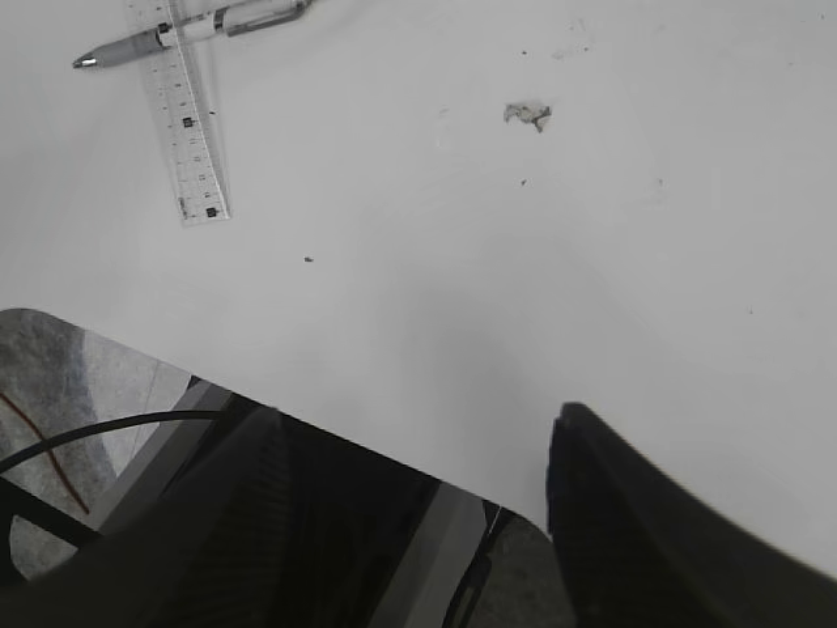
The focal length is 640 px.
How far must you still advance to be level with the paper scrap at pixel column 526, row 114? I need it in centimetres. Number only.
24.0
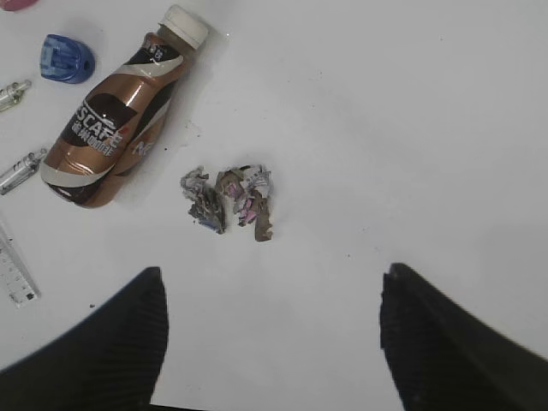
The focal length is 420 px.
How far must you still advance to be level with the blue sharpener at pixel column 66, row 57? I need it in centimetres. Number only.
26.1
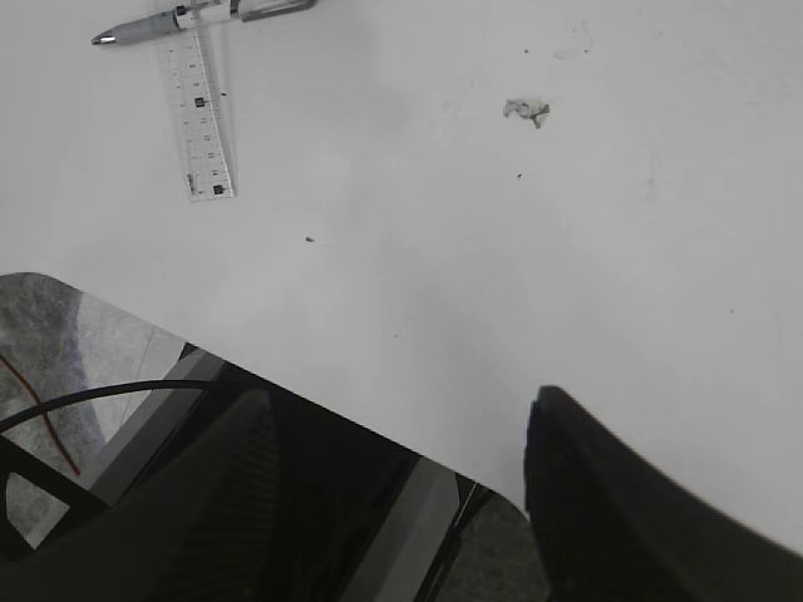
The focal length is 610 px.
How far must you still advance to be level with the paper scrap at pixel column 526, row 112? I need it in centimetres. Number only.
23.9
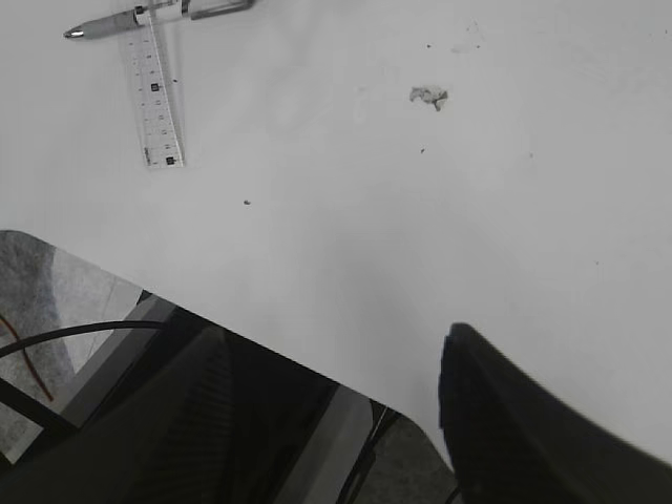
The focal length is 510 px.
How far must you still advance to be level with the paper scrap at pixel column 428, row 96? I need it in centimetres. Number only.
24.0
